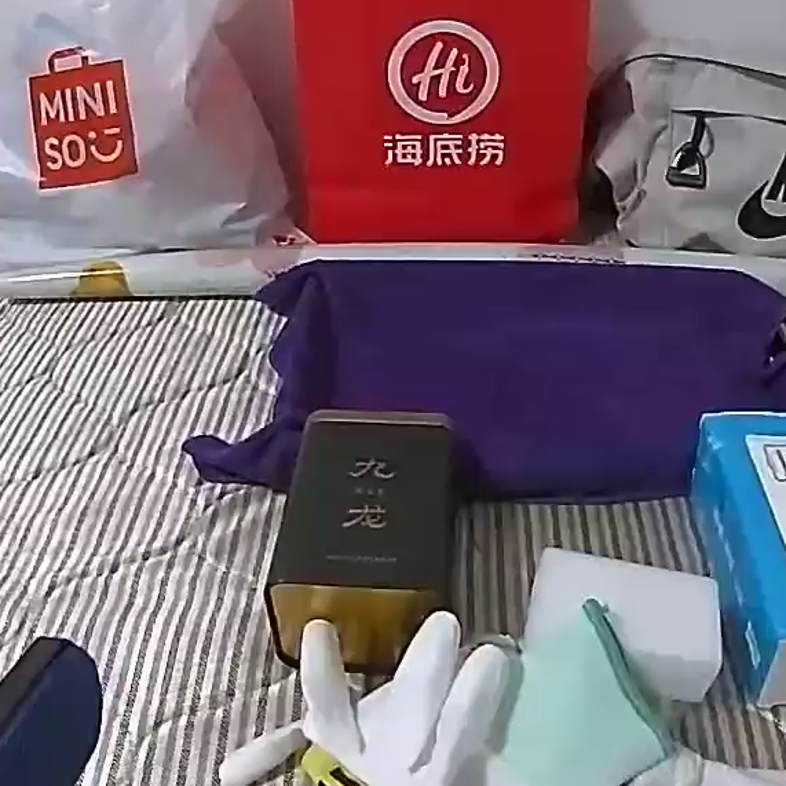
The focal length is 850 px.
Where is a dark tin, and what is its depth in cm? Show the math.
Position in the image: (362, 534)
Edge pixels: (276, 537), (454, 555)
Span in the image = sqrt((454 - 276)^2 + (555 - 537)^2) = 179 px
Actual span ≈ 8.0 cm
Depth = focal length * actual span / span in the image = 850 * 8.0 / 179 = 38.0 cm
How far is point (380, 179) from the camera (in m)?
0.676
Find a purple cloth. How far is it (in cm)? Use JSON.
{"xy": [541, 370], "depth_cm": 57.3}
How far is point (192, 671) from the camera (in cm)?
37.6
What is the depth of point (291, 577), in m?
0.349
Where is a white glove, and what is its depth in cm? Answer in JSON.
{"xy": [430, 770], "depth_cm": 29.8}
